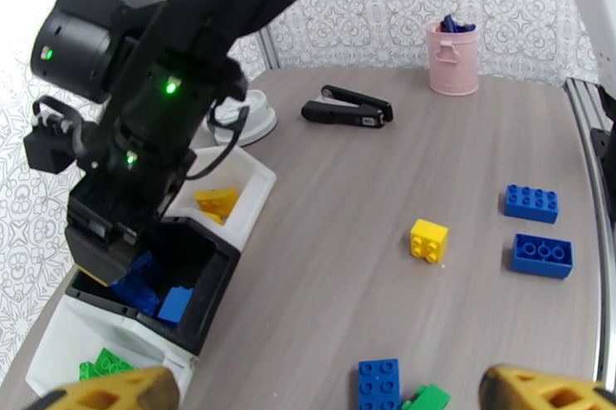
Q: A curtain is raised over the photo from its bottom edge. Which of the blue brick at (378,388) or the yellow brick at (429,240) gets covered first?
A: the blue brick
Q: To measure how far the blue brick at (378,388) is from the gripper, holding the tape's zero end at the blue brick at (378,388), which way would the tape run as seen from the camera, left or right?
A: left
